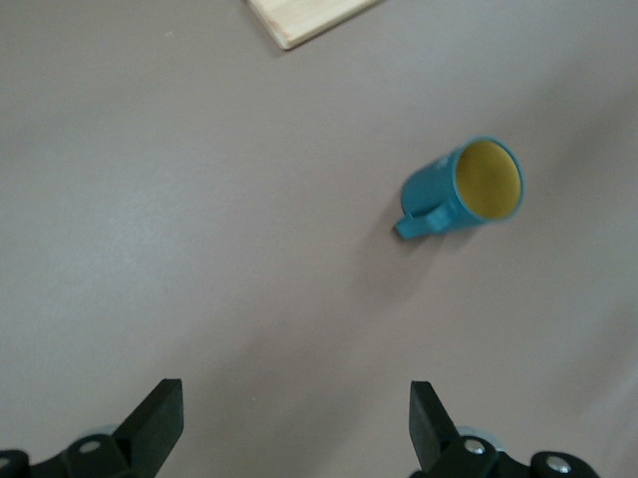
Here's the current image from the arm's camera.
(1) what's the camera-frame offset from the cup @ (x=473, y=186) to the handle @ (x=413, y=226) (left/right, up/down, forward/back)? Give it in cm.
Solution: Left by 6.6 cm, then down by 4.2 cm, then back by 2.0 cm
(2) Hey, can you tell me if the cup is wider than 10 cm?
Solution: No
